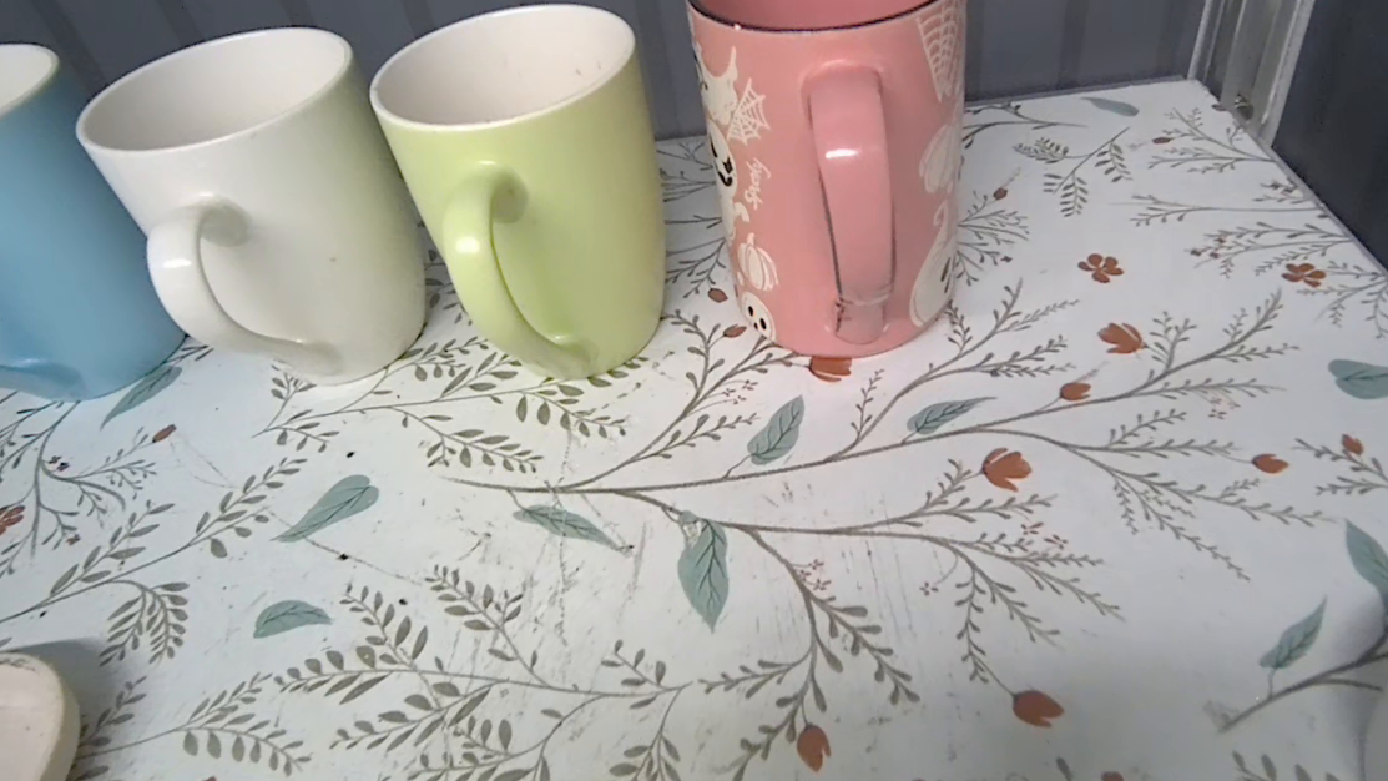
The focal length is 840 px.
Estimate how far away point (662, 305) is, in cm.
31.1
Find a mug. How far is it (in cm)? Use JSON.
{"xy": [474, 145], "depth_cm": 23.3}
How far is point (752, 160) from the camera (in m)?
0.25
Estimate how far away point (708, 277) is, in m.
0.34
